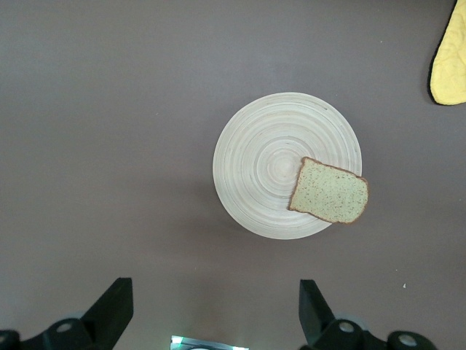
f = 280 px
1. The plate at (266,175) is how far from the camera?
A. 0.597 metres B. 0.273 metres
A.
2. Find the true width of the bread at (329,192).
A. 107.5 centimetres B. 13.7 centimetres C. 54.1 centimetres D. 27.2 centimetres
B.
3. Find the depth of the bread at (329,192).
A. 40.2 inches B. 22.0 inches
B.
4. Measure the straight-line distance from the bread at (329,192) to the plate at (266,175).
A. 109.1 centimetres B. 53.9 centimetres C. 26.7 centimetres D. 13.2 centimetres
D.
